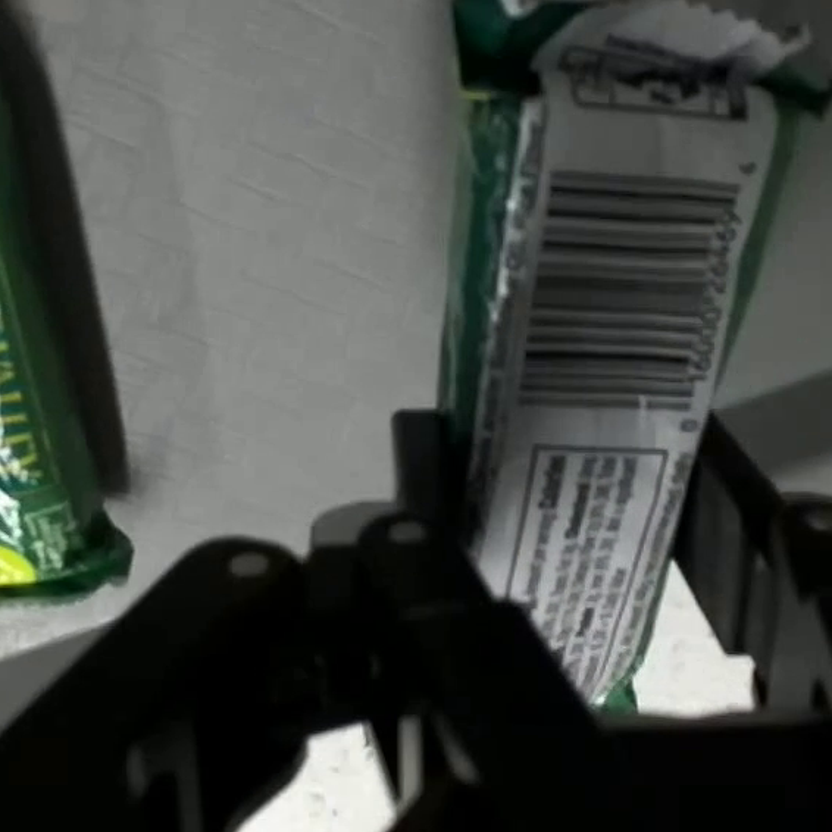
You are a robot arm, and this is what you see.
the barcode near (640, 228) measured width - 1.0 in.
